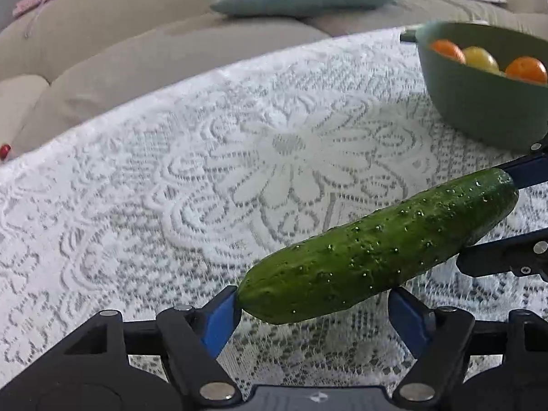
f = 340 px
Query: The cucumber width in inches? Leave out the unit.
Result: 1.3
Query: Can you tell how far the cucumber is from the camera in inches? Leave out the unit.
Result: 5.4
